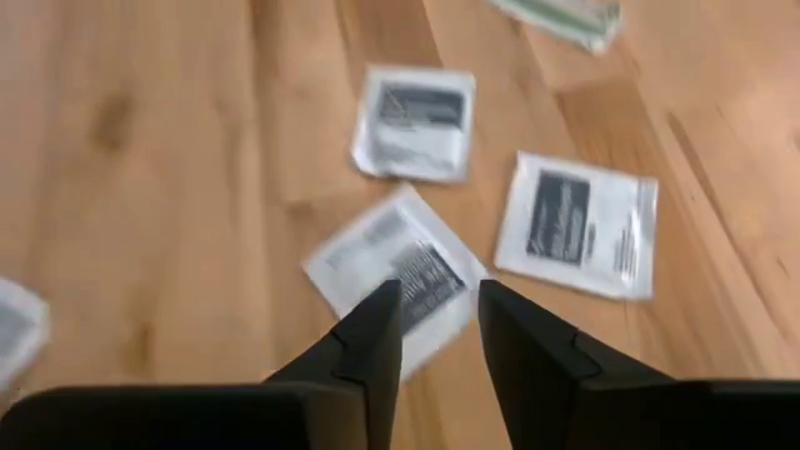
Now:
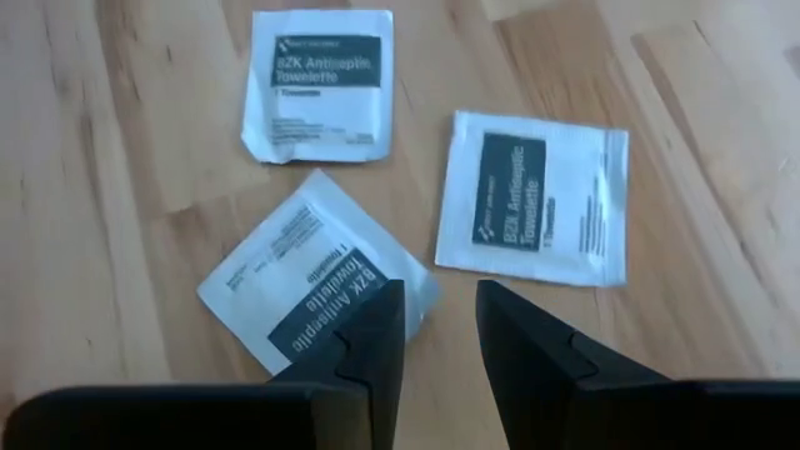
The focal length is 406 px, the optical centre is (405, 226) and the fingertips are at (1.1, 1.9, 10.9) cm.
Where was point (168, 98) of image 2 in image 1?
[297, 121]
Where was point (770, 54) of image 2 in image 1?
[778, 137]
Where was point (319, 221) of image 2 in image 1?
[404, 222]
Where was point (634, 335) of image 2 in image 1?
[657, 342]
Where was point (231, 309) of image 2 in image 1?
[328, 281]
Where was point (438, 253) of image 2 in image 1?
[497, 257]
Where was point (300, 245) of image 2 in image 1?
[388, 239]
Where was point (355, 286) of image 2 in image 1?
[429, 275]
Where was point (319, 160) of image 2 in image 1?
[409, 177]
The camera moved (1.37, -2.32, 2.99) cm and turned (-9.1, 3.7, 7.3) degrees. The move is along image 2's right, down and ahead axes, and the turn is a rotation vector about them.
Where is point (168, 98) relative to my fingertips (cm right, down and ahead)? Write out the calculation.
In image 1: (297, 121)
Lens distortion: small
With the camera's turn undone = (297, 121) rotated by (9.1, -3.7, -7.3) degrees = (244, 64)
Shift in x = 244 - 168 = 76 px
Pixels from centre = 244 - 405 = -161 px
Depth = (focal length * move right - pixels from centre * move ahead) / shift = (406 * 1.37 - (-161) * 2.99) / 76 = (556.22 - (-481.39)) / 76 = 1037.61 / 76 = 13.7 cm
Right of the camera = (x - centre x) * depth / focal length = (168 - 405) * 13.7 / 406 = -8.0 cm
Down from the camera = (y - centre y) * depth / focal length = (98 - 226) * 13.7 / 406 = -4.3 cm
Offset = (right, down, depth) - fingertips = (-8.0, -4.3, 13.7) - (1.1, 1.9, 10.9) = (-9.1, -6.2, 2.8) cm
Is that point where the fingertips would close? no
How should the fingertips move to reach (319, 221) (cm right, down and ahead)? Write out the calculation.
In image 1: (404, 222)
Lens distortion: small
With the camera's turn undone = (404, 222) rotated by (9.1, -3.7, -7.3) degrees = (373, 159)
Shift in y = 159 - 221 = -62 px
Pixels from centre = 159 - 226 = -67 px
Depth = (focal length * move down - pixels from centre * move ahead) / shift = (406 * (-2.32) - (-67) * 2.99) / (-62) = (-941.92 - (-200.33)) / (-62) = -741.59 / (-62) = 12.0 cm
Right of the camera = (x - centre x) * depth / focal length = (319 - 405) * 12.0 / 406 = -2.5 cm
Down from the camera = (y - centre y) * depth / focal length = (221 - 226) * 12.0 / 406 = -0.1 cm
Offset = (right, down, depth) - fingertips = (-2.5, -0.1, 12.0) - (1.1, 1.9, 10.9) = (-3.6, -2.0, 1.1) cm
Is that point where the fingertips would close? no
